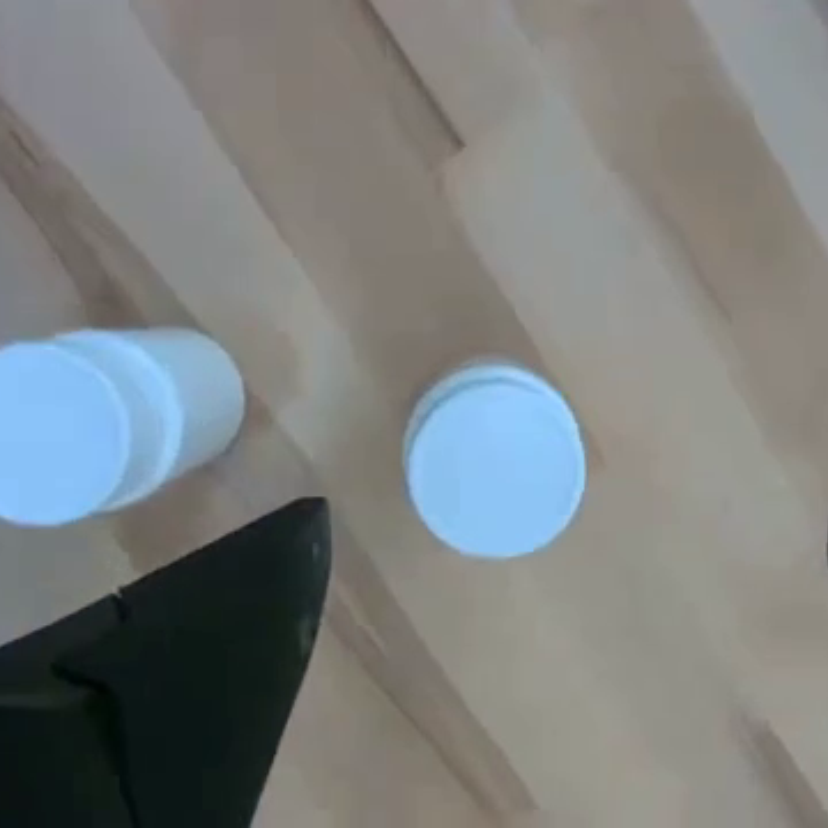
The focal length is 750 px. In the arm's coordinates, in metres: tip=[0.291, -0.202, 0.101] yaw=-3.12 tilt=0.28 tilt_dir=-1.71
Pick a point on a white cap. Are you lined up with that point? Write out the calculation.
White cap: pixel (495, 449)
Going straight down, the gripper lands at: (572, 484)
Offset right in the image ≈ -0.015 m
Offset up in the image ≈ 0.007 m
Image right, in the arm's axes = (cos(yaw), sin(yaw)) = (cos(-3.12), sin(-3.12)) = (-1.000, -0.022)
Image up, in the arm's axes = (-sin(yaw), cos(yaw)) = (0.022, -1.000)
Move = offset right * image right + offset up * image up = -0.015 * (-1.000, -0.022) + 0.007 * (0.022, -1.000) = (0.015, -0.007) m
Target = tip + move = (0.291, -0.202) + (0.015, -0.007) = (0.306, -0.209) m
Distance to move = sqrt(0.015^2 + (-0.007)^2) = 0.017 m
Lined up (within 0.02 m)? 0.017 < 0.02, so yes
